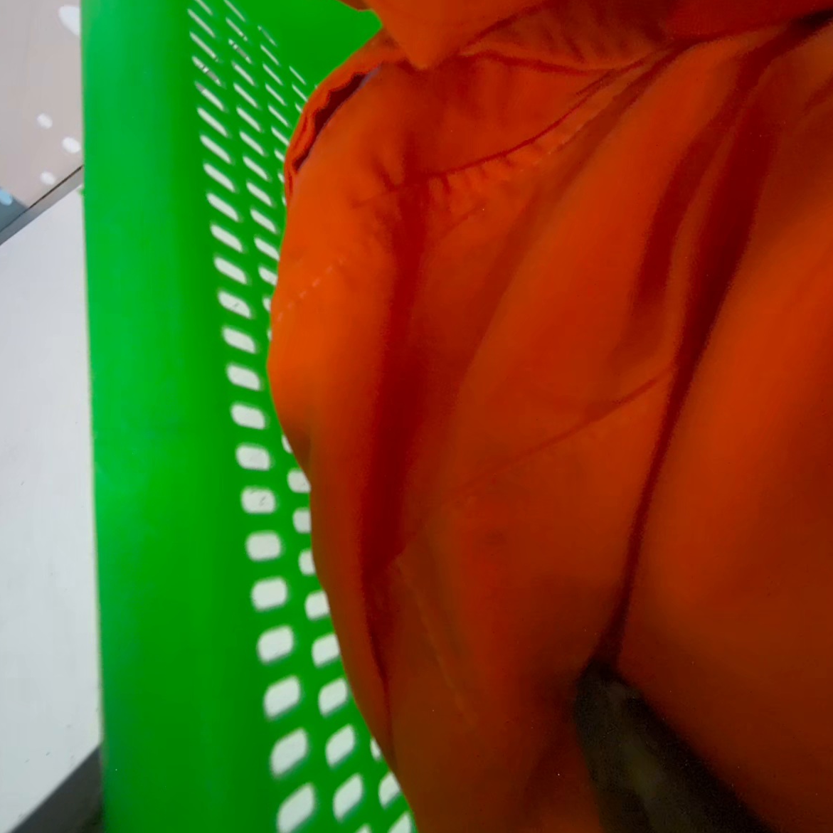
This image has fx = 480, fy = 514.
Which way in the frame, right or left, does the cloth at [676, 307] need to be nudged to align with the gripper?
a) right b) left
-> b
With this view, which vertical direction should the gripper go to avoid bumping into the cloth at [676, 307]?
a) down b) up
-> a
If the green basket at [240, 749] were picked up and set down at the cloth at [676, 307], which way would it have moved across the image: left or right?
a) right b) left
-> a
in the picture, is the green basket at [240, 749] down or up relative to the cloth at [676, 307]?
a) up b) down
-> b
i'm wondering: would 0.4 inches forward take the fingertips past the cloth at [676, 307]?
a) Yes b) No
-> b
